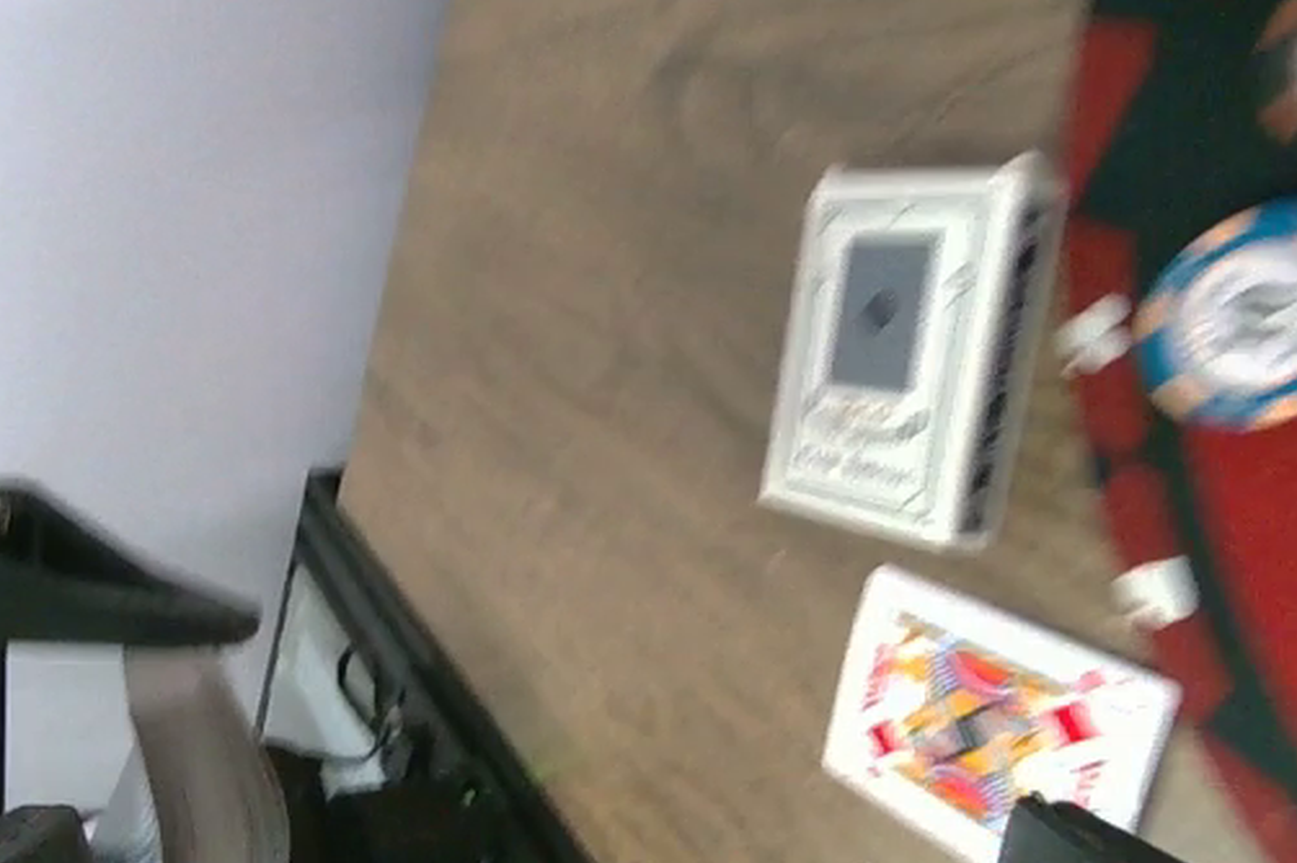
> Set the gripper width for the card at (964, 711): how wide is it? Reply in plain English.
The card at (964, 711) has a width of 3.3 in.
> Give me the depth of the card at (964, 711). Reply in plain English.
In this image, the depth of the card at (964, 711) is roughly 10.1 in.
